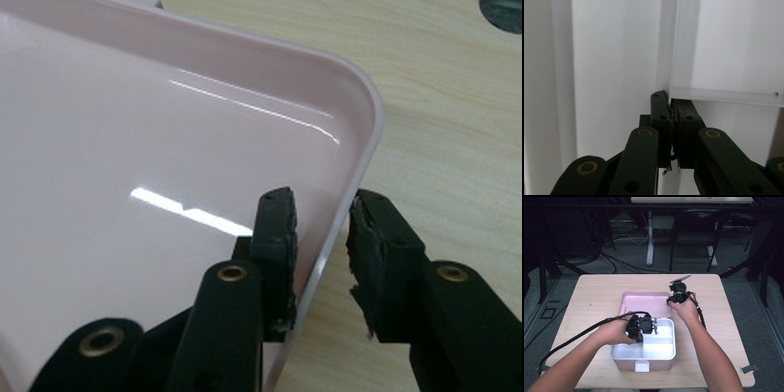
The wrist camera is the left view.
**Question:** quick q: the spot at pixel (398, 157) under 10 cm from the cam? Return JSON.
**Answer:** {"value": false}

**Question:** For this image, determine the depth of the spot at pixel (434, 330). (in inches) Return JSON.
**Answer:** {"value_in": 2.4}

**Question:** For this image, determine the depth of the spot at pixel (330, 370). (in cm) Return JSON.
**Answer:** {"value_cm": 17.6}

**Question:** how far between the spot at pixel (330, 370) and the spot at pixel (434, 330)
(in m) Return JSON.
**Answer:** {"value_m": 0.132}

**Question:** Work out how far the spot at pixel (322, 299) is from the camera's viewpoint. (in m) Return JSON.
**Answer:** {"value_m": 0.186}

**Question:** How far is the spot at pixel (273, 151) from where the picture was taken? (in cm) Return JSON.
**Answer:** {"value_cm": 17.9}

